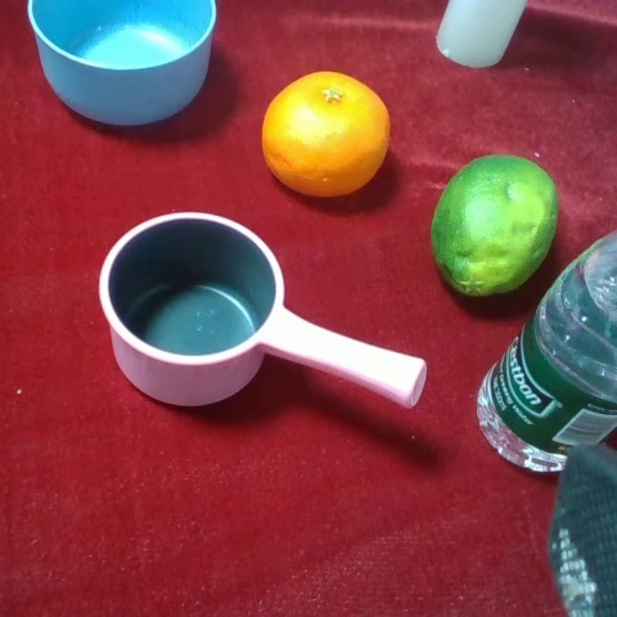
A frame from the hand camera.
sensor-to-fruit distance (inches): 17.6
true width of the fruit (inches): 3.0
depth to the bowl (inches): 21.4
